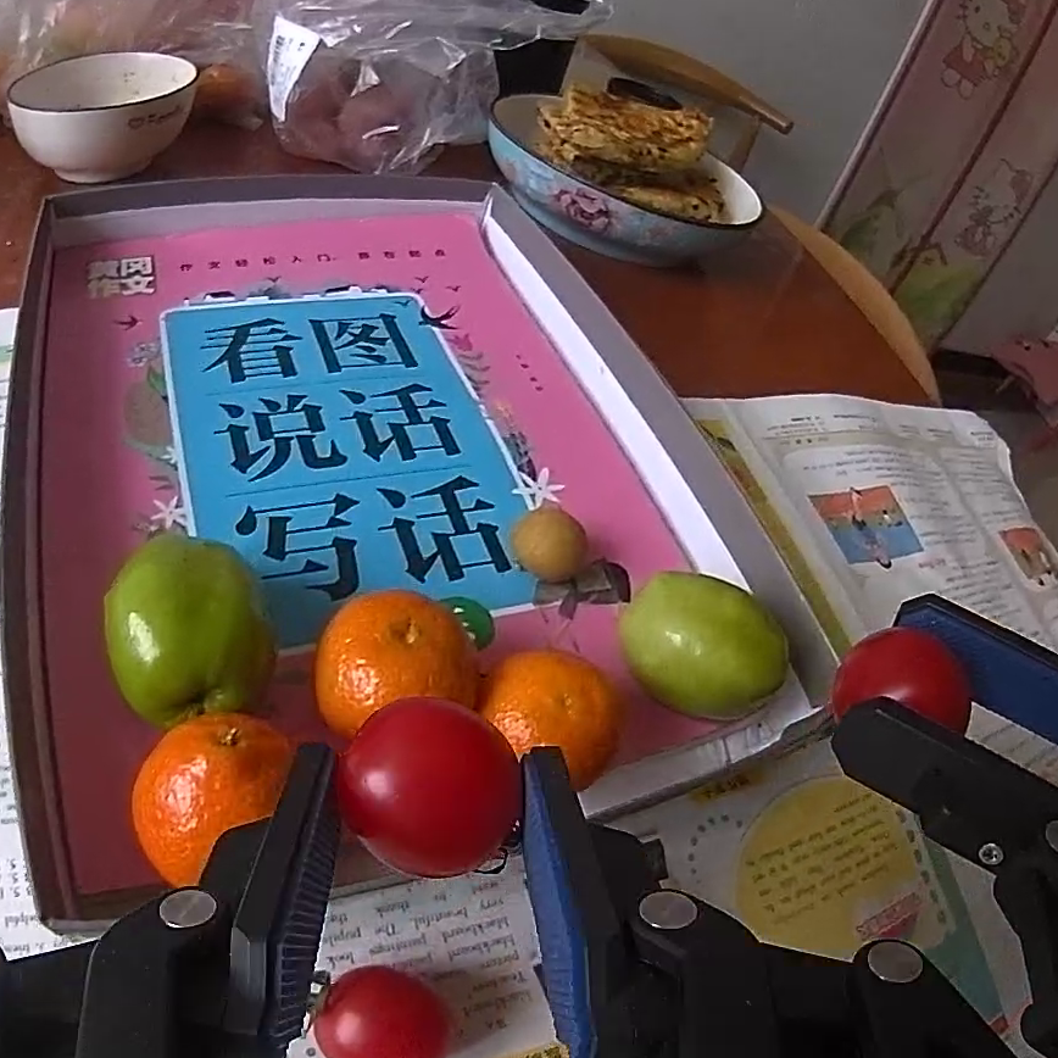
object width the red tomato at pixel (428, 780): 29 mm
